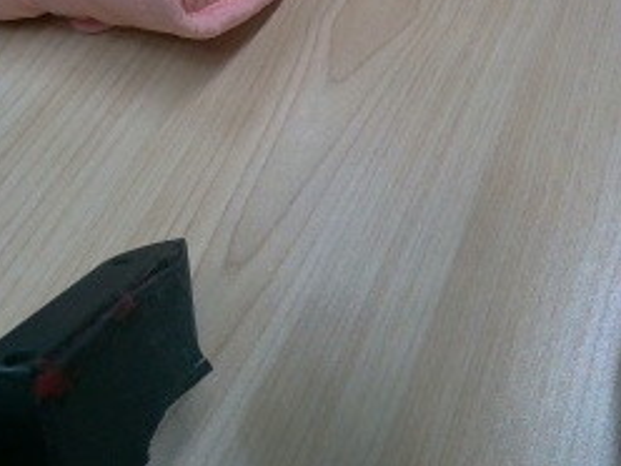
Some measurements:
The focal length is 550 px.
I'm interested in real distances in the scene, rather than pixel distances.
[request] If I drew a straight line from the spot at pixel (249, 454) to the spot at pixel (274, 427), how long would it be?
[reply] 0.3 inches.
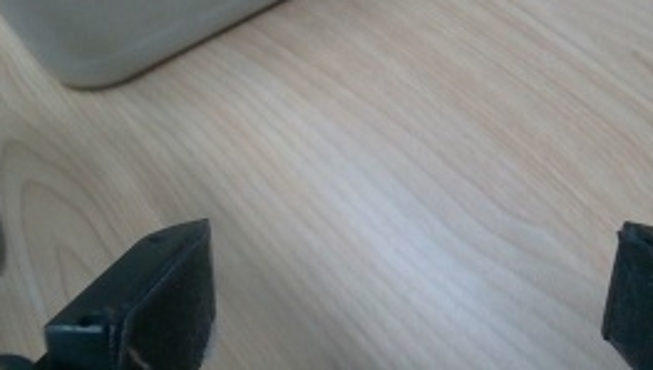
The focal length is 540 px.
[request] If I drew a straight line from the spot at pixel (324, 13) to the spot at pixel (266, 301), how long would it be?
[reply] 5.9 inches.
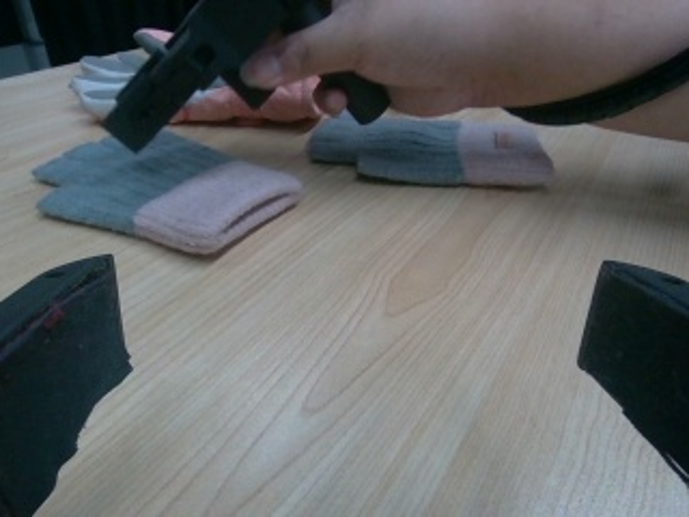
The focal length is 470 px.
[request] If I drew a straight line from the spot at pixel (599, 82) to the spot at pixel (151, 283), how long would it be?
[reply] 9.3 inches.
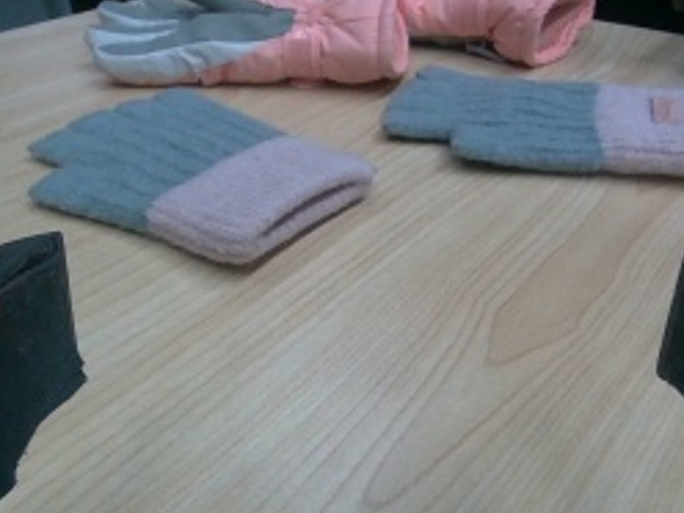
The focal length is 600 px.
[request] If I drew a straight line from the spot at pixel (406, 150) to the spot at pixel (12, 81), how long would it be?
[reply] 10.5 inches.
